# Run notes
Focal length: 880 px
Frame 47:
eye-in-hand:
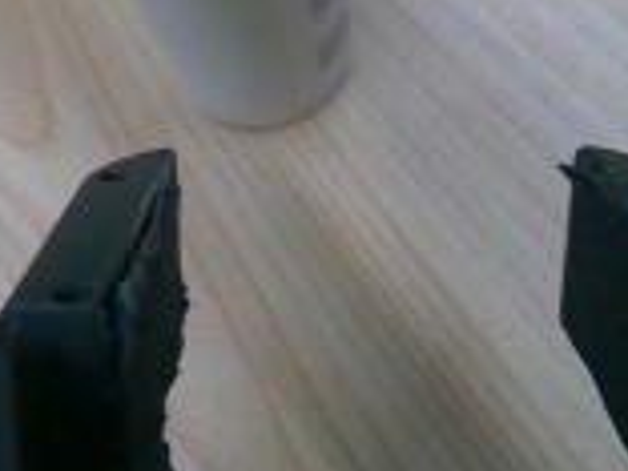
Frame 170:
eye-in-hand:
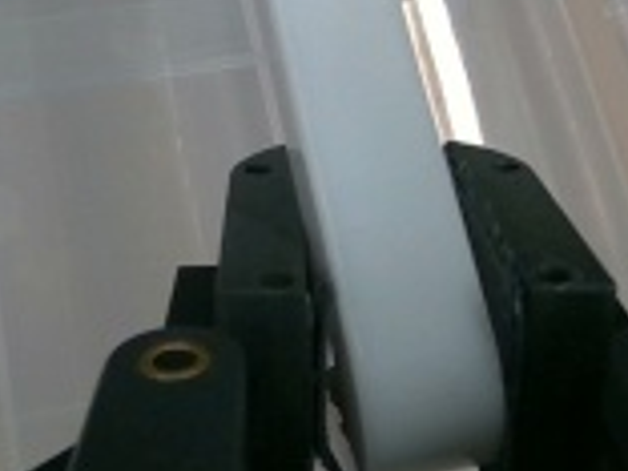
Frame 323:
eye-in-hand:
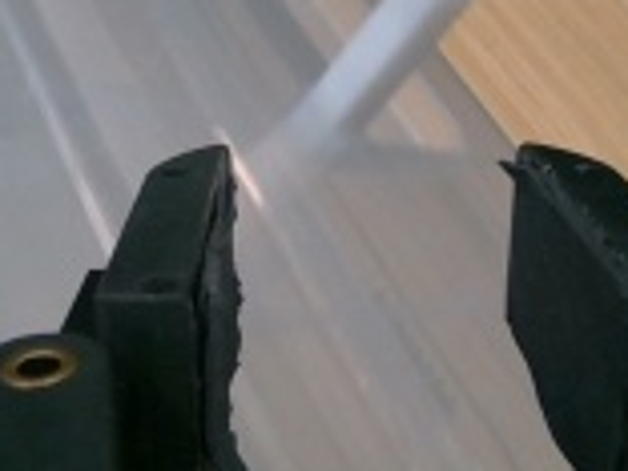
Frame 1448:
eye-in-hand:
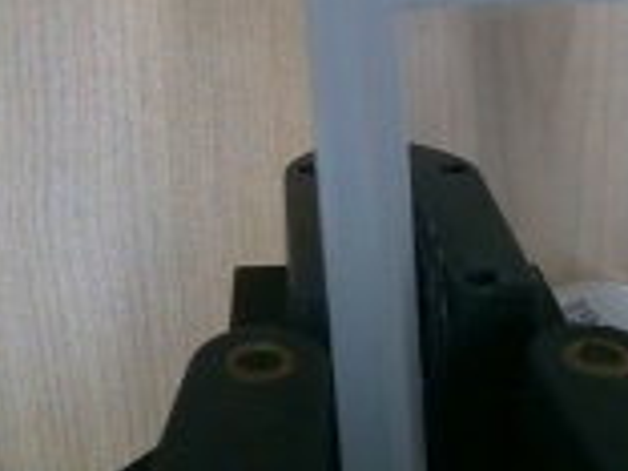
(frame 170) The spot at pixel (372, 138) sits 0.09 m from the camera.
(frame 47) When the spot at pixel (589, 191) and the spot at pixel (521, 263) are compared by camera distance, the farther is the spot at pixel (521, 263).
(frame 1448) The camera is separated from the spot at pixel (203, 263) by 0.16 m.
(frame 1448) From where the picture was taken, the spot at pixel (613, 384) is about 0.07 m away.
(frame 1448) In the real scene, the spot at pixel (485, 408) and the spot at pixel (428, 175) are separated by 0.03 m, point to point.
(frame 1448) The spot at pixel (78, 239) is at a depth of 0.16 m.
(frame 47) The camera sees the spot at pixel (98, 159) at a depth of 0.14 m.
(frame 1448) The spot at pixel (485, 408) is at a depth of 0.08 m.
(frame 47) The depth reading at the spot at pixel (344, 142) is 0.14 m.
